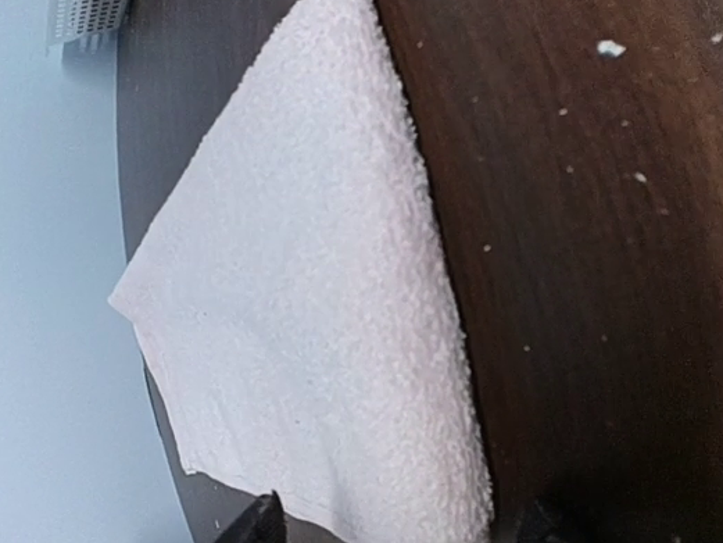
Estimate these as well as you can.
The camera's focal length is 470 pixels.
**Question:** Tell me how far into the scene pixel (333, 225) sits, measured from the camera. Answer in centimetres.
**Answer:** 11.3 centimetres

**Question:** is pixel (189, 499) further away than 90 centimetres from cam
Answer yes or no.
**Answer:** No

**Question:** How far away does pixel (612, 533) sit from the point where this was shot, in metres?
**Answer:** 0.074 metres

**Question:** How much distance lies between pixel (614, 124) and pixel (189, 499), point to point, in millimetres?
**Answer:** 483 millimetres

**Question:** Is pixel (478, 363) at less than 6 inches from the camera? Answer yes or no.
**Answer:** Yes

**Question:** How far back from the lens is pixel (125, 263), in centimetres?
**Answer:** 52.2 centimetres

